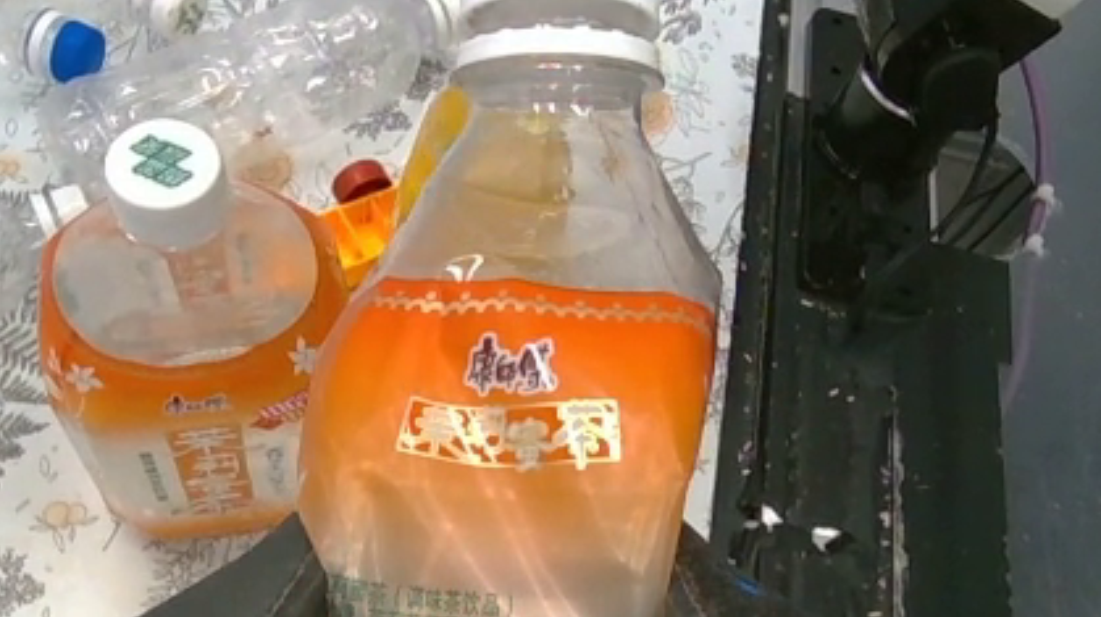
For an observer way out past the orange bottle at pixel 511,384 and the white cap at pixel 166,182, facing the camera, which would be the foreground object, the orange bottle at pixel 511,384 or the white cap at pixel 166,182?
A: the white cap
B: the orange bottle
A: the white cap
In OpenGL-style texture coordinates with v = 0 at the bottom of the image, which has the greater v, the white cap at pixel 166,182 or the orange bottle at pixel 511,384?
A: the orange bottle
B: the white cap
B: the white cap
